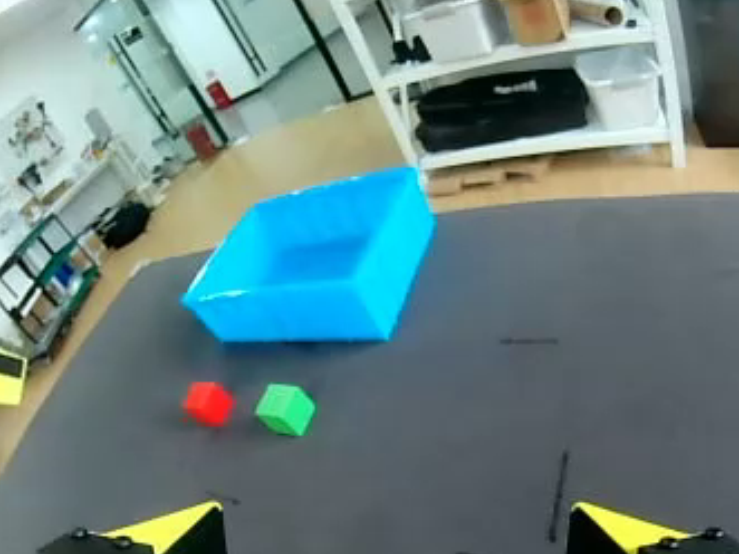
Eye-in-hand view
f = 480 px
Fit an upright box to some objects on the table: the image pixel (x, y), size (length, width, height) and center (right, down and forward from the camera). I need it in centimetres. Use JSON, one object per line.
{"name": "green cube", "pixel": [284, 409], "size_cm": [3.7, 3.1, 2.6], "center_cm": [-6.6, 10.9, 36.5]}

